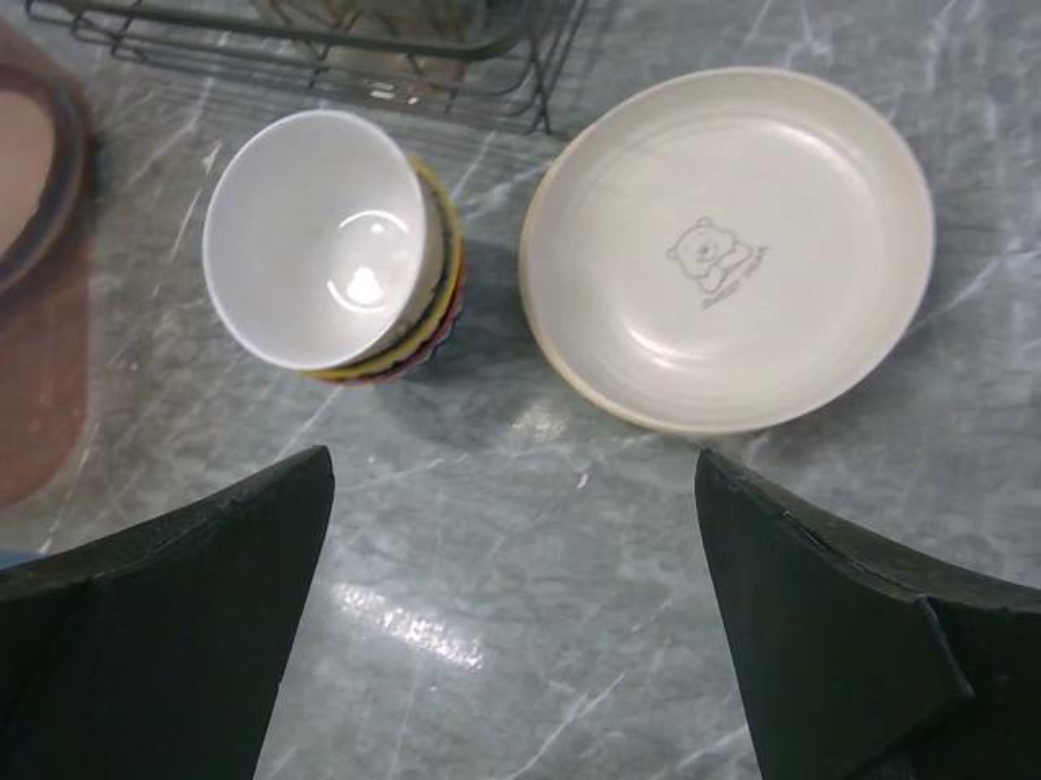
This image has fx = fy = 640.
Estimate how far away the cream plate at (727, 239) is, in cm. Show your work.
Actual span ≈ 20.0 cm
Edges: (521, 251), (932, 251)
Span in pixels = 932 - 521 = 411 px
Distance from the camera = focal length · actual span / span in pixels = 640 · 20.0 / 411 = 31.1 cm
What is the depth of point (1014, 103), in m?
0.34
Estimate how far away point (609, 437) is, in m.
0.35
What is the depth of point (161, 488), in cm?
41.8
